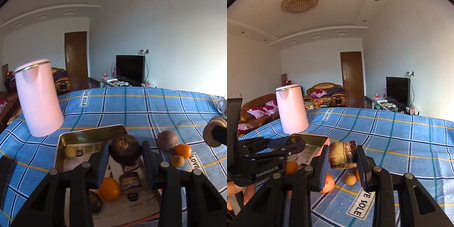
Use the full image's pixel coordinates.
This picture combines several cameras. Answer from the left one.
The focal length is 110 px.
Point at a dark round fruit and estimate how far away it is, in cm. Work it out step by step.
Pixel: (125, 149)
Opposite edges: (111, 141), (139, 157)
Span in pixels = sqrt((139 - 111)**2 + (157 - 141)**2) = 32 px
Actual span ~ 3.6 cm
Depth = focal length * actual span / span in pixels = 110 * 3.6 / 32 = 12.4 cm
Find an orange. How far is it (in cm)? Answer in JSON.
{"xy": [109, 189], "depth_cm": 13.4}
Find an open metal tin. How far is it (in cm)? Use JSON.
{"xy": [90, 135], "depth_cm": 24.1}
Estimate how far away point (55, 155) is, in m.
0.160
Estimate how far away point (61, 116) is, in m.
0.323
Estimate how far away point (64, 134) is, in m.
0.216
